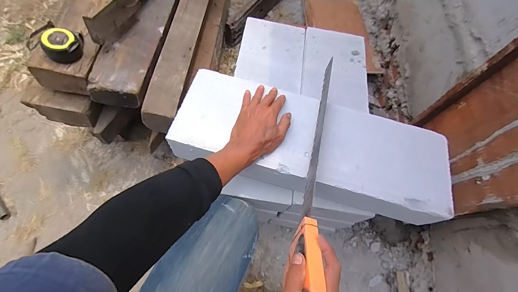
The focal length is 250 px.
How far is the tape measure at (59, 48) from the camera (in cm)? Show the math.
Endpoints: (40, 44), (83, 44)
Actual span: about 9.4 cm
Span in pixels = 83 - 40 = 43 px
Depth = focal length * actual span / span in pixels = 250 * 9.4 / 43 = 54.7 cm
